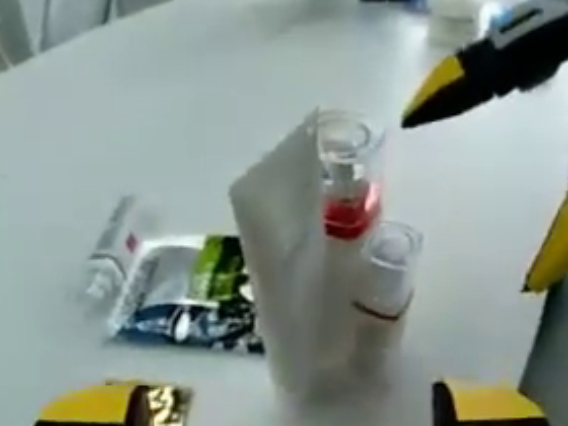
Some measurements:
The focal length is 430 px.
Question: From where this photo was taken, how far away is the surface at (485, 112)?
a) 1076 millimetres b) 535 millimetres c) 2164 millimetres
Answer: b) 535 millimetres

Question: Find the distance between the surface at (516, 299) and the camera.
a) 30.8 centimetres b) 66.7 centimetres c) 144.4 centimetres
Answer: a) 30.8 centimetres

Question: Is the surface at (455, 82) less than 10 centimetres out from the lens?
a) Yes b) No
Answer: b) No

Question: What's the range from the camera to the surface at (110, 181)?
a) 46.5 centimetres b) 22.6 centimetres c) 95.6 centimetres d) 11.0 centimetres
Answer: a) 46.5 centimetres

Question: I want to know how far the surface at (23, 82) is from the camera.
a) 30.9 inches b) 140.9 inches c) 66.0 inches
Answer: a) 30.9 inches

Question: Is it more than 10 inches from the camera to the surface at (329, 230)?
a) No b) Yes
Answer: a) No

